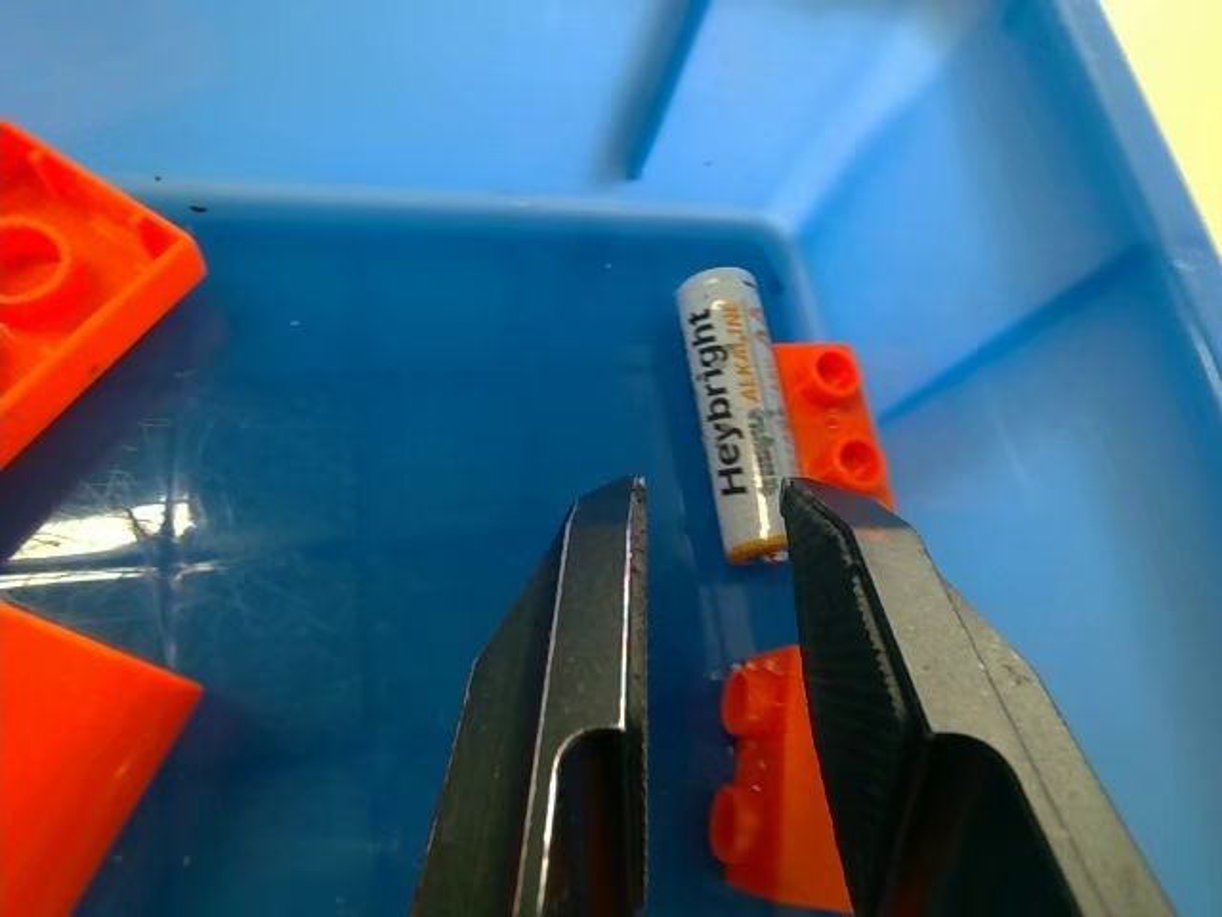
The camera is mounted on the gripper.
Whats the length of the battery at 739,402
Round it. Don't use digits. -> two inches
